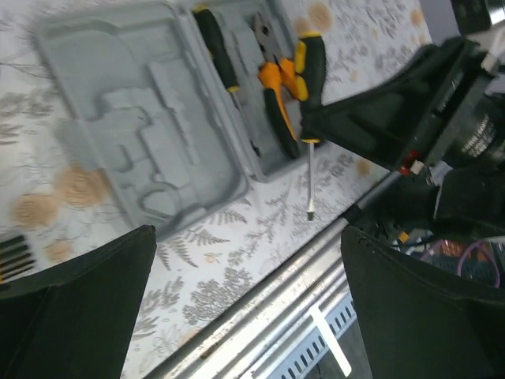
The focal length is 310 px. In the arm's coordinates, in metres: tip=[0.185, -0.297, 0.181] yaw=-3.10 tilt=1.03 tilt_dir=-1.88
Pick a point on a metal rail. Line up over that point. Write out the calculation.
Metal rail: pixel (316, 269)
Where the gripper would land: (163, 221)
Gap right in the image ≈ 0.196 m
Gap up in the image ≈ -0.063 m
Image right, in the arm's axes = (cos(yaw), sin(yaw)) = (cos(-3.10), sin(-3.10)) = (-0.999, -0.042)
Image up, in the arm's axes = (-sin(yaw), cos(yaw)) = (0.042, -0.999)
Move = gap right × image right + gap up × image up = 0.196 × (-0.999, -0.042) + (-0.063) × (0.042, -0.999) = (-0.198, 0.055) m
New position = tip + move = (0.185, -0.297) + (-0.198, 0.055) = (-0.013, -0.242) m
Distance to move = √((-0.198)² + 0.055²) = 0.205 m
Lined up already (within 0.02 m)? 0.205 ≥ 0.02, so no
